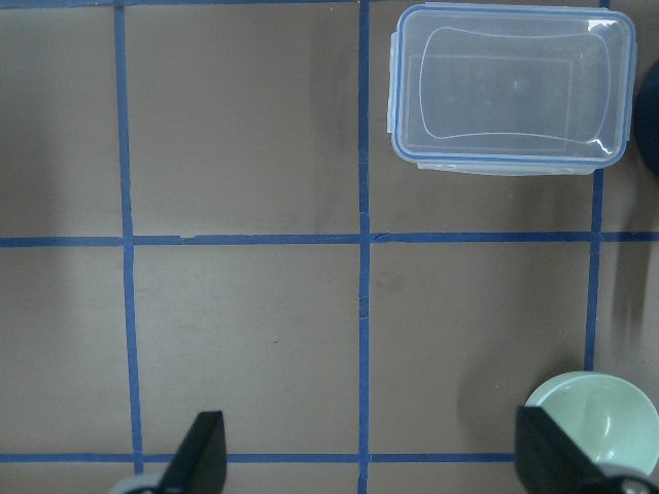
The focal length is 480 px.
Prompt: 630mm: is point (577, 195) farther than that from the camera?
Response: no

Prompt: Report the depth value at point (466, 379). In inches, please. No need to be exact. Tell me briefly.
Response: Along the camera's viewing axis, point (466, 379) is 20in out.

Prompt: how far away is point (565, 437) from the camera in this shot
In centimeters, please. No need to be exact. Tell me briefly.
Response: The distance from the camera to point (565, 437) is 13cm.

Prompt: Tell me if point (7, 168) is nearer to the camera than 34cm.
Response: no

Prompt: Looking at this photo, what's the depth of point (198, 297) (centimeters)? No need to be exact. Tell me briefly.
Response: Point (198, 297) appears at a camera distance of 50cm.

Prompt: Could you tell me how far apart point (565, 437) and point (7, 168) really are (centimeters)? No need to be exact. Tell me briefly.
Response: distance from point (565, 437) to point (7, 168) is roughly 55cm

